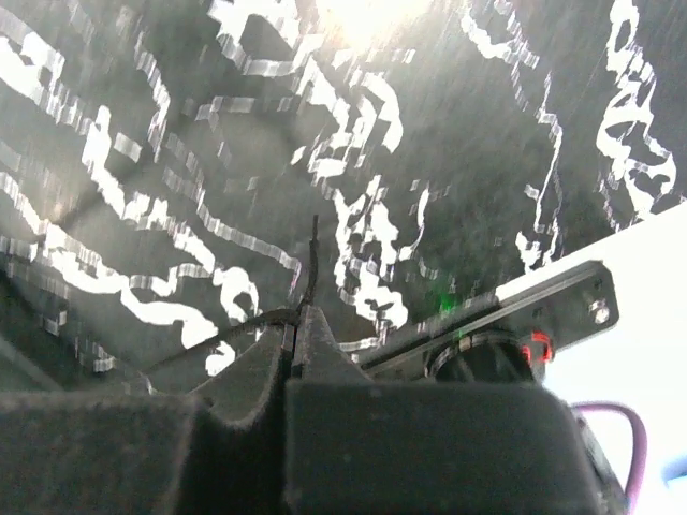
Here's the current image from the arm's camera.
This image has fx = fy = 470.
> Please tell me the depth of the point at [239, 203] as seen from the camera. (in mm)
Roughly 224 millimetres.
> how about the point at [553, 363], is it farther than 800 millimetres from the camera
No.
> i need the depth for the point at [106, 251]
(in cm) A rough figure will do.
I'd estimate 23 centimetres.
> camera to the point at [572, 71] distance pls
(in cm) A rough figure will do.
About 21 centimetres from the camera.
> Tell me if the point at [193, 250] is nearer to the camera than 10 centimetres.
No.
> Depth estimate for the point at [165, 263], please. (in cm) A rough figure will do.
Close to 24 centimetres.
